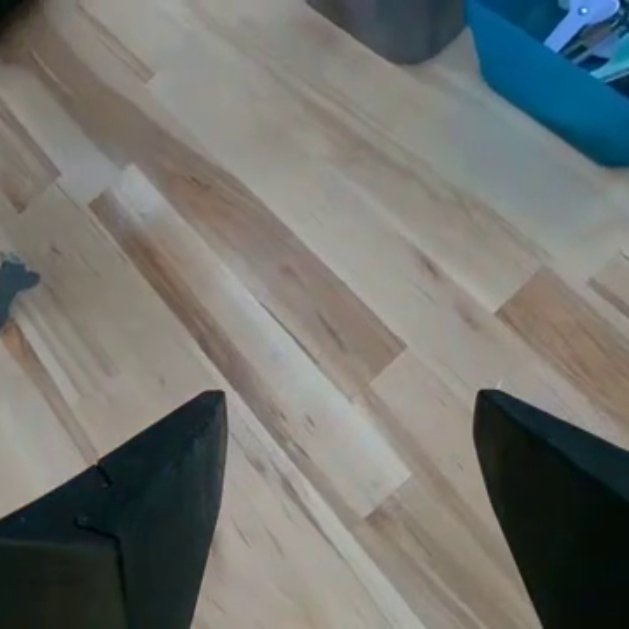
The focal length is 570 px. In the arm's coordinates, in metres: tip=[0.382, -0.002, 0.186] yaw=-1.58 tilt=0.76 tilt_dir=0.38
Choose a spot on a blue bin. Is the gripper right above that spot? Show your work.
Blue bin: at (612, 124)
Spot straight below the gripper: (457, 470)
Error right in the picture ≈ 0.089 m
Error up in the picture ≈ 0.154 m
Picture right, in the arm's axes = (cos(yaw), sin(yaw)) = (cos(-1.58), sin(-1.58)) = (-0.009, -1.000)
Picture up, in the arm's axes = (-sin(yaw), cos(yaw)) = (1.000, -0.009)
Move = error right × picture right + error up × picture up = 0.089 × (-0.009, -1.000) + 0.154 × (1.000, -0.009) = (0.153, -0.090) m
Target = tip + move = (0.382, -0.002) + (0.153, -0.090) = (0.535, -0.092) m
Length of the move = √(0.153² + (-0.090)²) = 0.178 m
Lined up (within 0.02 m)? 0.178 ≥ 0.02, so no
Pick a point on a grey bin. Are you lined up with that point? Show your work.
Grey bin: at (406, 27)
Spot straight below the gripper: (457, 470)
Error right in the picture ≈ -0.005 m
Error up in the picture ≈ 0.247 m
Picture right, in the arm's axes = (cos(yaw), sin(yaw)) = (cos(-1.58), sin(-1.58)) = (-0.009, -1.000)
Picture up, in the arm's axes = (-sin(yaw), cos(yaw)) = (1.000, -0.009)
Move = error right × picture right + error up × picture up = -0.005 × (-0.009, -1.000) + 0.247 × (1.000, -0.009) = (0.247, 0.003) m
Target = tip + move = (0.382, -0.002) + (0.247, 0.003) = (0.629, 0.001) m
Length of the move = √(0.247² + 0.003²) = 0.247 m
Lined up (within 0.02 m)? 0.247 ≥ 0.02, so no
